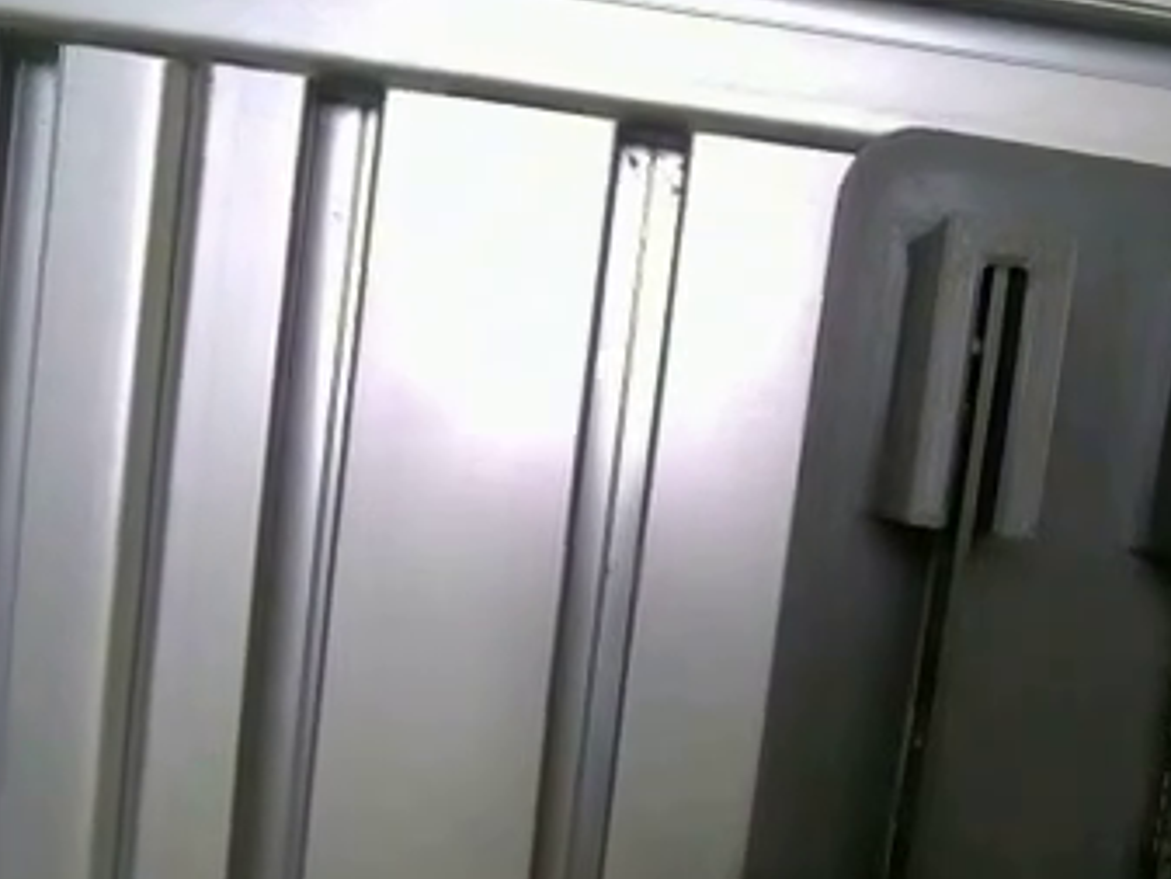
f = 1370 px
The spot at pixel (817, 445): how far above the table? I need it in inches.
Its height is 0.0 inches.

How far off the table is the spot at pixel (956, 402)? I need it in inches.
Its height is 1.2 inches.

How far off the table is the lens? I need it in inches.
It's 7.1 inches up.

